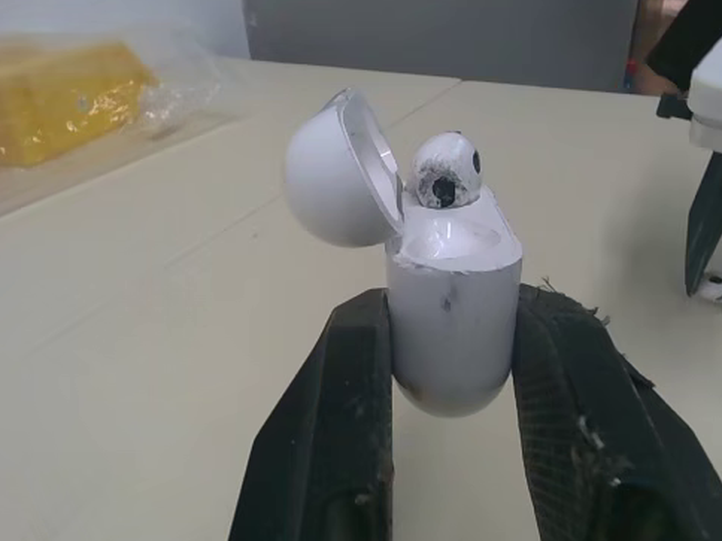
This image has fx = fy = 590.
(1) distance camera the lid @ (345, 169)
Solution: 7.9 cm or so.
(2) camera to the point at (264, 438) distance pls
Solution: 6.7 cm.
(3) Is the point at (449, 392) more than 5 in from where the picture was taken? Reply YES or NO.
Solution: NO.
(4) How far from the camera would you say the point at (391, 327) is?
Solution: 8.7 cm or so.
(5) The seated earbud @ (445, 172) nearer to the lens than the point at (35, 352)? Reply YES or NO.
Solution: YES.
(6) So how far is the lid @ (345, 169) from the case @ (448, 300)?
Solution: My estimate is 2.3 cm.
